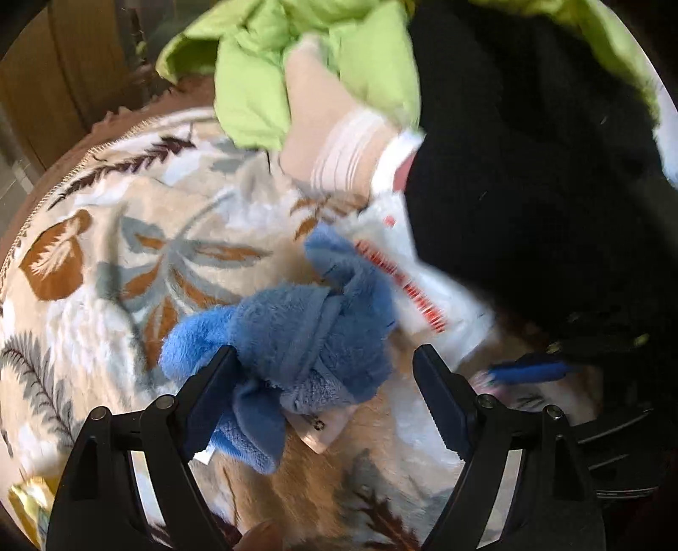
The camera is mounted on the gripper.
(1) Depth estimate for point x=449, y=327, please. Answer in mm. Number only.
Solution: 142
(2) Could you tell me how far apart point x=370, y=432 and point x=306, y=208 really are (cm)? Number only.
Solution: 16.0
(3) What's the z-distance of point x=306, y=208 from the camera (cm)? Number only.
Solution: 19.2
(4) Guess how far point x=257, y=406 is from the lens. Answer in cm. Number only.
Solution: 10.3
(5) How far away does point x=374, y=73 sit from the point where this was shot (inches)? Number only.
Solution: 7.4
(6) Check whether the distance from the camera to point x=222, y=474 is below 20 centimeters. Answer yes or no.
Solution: yes
